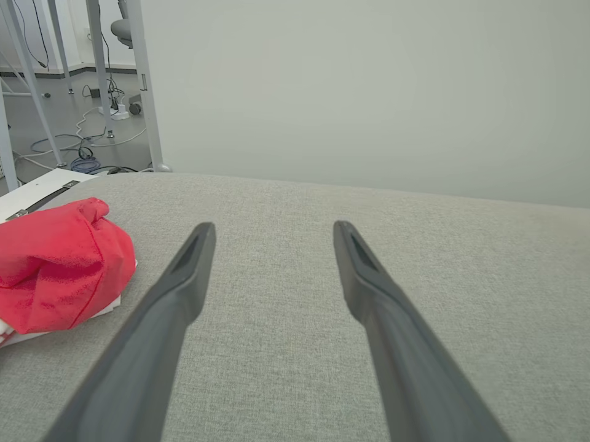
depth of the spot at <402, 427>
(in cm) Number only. 5.8
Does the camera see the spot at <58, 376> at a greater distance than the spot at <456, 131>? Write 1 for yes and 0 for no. 0
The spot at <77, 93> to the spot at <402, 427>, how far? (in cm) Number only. 271.7
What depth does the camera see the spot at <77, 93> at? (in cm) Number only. 200.1
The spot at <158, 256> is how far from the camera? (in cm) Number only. 29.2
